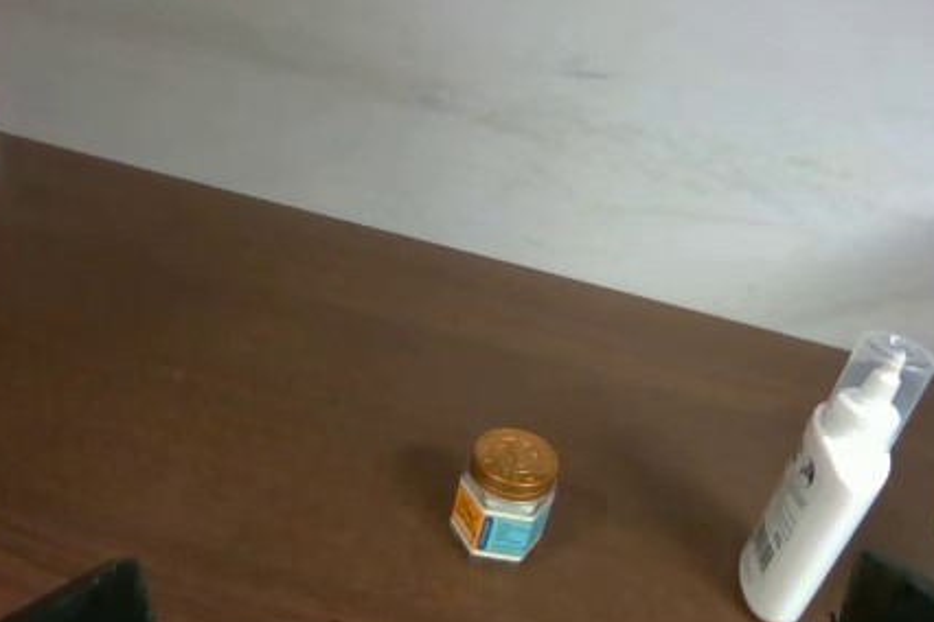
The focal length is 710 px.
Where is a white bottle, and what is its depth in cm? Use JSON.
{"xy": [836, 474], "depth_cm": 28.1}
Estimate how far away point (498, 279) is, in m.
0.597
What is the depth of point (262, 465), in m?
0.349
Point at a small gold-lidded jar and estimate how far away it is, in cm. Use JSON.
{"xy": [505, 496], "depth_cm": 30.2}
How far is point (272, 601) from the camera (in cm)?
28.3
